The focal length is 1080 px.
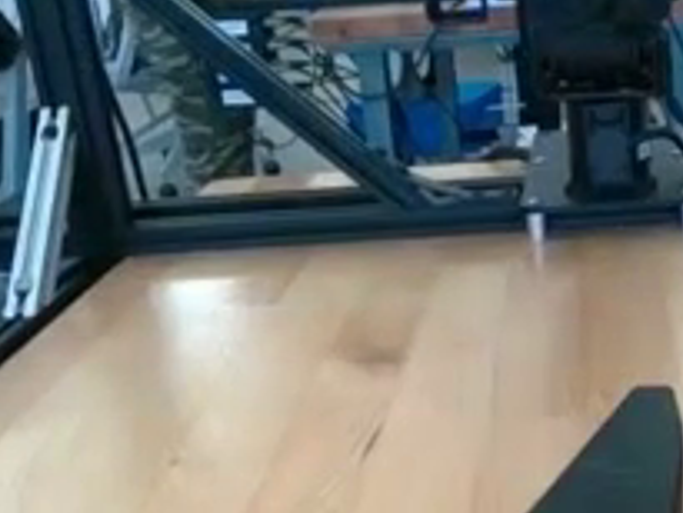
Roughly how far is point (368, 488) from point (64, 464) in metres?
0.15

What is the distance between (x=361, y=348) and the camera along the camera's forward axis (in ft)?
2.01

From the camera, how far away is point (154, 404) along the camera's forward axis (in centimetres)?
58.4

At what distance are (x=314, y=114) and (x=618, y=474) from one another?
27.85 inches

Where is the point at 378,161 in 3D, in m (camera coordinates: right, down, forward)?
(0.028, -0.067, 0.781)

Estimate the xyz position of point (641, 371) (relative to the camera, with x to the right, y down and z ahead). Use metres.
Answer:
(0.149, 0.058, 0.528)

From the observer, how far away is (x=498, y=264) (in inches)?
27.81

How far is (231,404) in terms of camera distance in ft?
1.87

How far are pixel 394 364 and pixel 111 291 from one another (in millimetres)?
252

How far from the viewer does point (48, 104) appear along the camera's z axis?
0.81 m

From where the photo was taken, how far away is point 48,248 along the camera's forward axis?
0.75 m

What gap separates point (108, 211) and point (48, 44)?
11.7cm

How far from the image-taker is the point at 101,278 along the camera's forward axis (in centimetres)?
79.0

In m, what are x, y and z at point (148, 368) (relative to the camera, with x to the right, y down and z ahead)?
(-0.100, 0.061, 0.632)

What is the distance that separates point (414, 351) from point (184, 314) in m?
0.17

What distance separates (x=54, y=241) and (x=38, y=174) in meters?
0.05

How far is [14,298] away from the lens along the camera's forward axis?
73.5 cm

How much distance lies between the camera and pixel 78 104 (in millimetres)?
810
